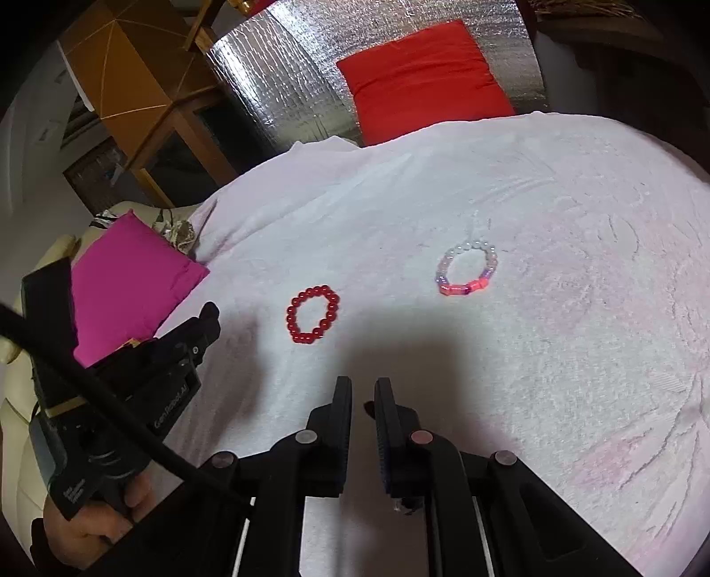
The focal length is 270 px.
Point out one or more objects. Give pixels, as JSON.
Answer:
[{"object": "pink bracelet", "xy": [468, 274]}, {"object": "red bracelet", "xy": [313, 321]}]

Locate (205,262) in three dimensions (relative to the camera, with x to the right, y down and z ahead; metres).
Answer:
(-0.379, -0.124, 0.588)

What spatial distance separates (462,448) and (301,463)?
0.096 m

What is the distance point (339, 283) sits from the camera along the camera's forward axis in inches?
10.07

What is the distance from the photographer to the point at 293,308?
0.268 metres

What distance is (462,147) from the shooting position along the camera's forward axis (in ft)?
1.132

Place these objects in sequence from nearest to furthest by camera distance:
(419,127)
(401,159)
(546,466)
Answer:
(546,466), (401,159), (419,127)

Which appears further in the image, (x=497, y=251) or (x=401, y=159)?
(x=401, y=159)

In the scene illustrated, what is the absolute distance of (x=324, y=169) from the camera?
475 millimetres

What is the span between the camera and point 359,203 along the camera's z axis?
0.347 m

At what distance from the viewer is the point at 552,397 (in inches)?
4.56

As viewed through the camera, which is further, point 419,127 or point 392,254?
point 419,127

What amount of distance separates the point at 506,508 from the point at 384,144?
22.56 inches

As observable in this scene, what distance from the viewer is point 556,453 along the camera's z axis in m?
0.098

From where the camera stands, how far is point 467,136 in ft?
1.210

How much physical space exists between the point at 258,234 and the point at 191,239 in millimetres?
229

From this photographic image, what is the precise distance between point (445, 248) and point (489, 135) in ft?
0.992

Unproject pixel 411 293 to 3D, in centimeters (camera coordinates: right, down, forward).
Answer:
(4.0, -1.5, 20.8)
